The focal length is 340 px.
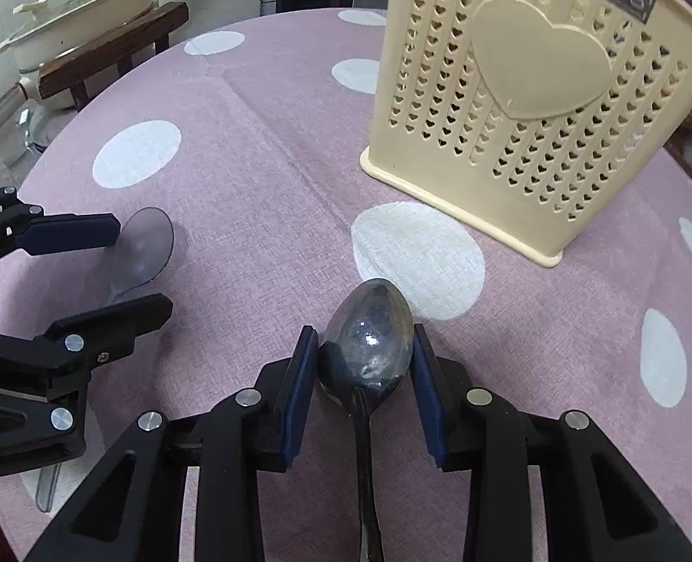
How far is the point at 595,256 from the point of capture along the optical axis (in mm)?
172

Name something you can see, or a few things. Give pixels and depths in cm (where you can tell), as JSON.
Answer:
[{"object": "plastic spoon", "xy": [146, 241], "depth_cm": 14.8}, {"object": "cream pot", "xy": [85, 8]}, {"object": "cream perforated utensil holder", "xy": [535, 100], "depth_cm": 10.1}, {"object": "wooden stool", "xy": [111, 45], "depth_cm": 26.2}, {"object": "metal spoon", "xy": [367, 350], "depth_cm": 11.1}]

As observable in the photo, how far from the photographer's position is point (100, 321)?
0.303 ft

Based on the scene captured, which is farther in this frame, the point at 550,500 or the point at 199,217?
the point at 199,217

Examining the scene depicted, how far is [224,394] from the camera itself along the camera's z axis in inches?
4.68

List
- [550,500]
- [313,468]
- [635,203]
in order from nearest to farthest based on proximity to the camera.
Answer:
[550,500] → [313,468] → [635,203]

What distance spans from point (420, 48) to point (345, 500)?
0.18m

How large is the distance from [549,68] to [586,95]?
0.059 feet

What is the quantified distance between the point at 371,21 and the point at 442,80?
0.32m

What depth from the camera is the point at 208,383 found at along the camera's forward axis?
120mm

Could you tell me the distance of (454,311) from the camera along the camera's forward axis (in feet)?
0.48

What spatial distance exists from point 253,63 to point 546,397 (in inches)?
12.86

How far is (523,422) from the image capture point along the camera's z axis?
7.4cm

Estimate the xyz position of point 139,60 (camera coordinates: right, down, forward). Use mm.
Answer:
(-316, -316, 345)

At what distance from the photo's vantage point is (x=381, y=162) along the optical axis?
0.575ft

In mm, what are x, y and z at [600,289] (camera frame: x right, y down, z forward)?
(153, 9, 159)

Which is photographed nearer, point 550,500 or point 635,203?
point 550,500

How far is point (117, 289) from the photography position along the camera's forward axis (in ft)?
0.44
